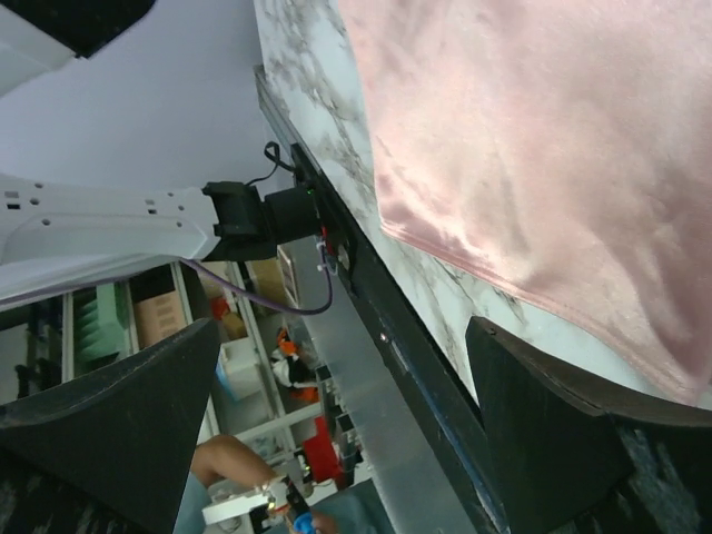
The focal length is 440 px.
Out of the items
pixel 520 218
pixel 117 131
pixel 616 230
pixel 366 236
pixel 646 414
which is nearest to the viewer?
pixel 646 414

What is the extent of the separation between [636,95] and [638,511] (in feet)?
0.390

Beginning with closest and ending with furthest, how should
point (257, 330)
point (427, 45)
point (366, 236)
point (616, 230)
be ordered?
point (616, 230)
point (427, 45)
point (366, 236)
point (257, 330)

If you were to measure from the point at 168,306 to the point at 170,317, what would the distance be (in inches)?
3.11

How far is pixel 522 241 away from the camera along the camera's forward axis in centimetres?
20.6

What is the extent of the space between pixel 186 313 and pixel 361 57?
2.516 meters

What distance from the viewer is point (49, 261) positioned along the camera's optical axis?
69.3 cm

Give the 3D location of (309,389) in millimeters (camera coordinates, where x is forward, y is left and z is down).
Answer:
(2291, 258, 633)

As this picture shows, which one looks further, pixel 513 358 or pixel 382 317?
pixel 382 317

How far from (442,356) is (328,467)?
0.827m

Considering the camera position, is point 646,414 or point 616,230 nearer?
point 646,414

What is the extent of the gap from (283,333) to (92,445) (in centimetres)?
234.4

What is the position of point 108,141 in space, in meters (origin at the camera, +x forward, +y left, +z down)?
(0.657, 0.381, -0.194)

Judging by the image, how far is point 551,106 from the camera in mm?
162

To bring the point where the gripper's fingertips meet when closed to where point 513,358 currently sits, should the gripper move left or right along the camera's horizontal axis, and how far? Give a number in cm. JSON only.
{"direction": "right", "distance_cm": 4.3}

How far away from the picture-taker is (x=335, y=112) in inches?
15.72

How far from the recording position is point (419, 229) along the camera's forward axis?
303 mm

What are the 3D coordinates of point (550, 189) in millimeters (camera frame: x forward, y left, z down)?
(178, -78, -33)

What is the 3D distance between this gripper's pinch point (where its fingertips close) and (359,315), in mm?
385

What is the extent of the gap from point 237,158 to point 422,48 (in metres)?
0.607

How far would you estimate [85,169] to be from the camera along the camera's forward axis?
67.1cm

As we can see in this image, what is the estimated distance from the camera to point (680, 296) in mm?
140

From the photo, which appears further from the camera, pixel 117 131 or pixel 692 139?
pixel 117 131

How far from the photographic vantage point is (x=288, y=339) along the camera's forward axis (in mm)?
2331

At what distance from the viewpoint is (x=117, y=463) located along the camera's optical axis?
8.7 cm

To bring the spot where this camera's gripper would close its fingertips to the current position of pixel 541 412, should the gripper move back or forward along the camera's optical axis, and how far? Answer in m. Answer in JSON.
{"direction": "back", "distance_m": 0.060}

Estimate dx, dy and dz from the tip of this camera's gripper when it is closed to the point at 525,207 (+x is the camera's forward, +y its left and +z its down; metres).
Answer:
(0.047, -0.081, -0.047)
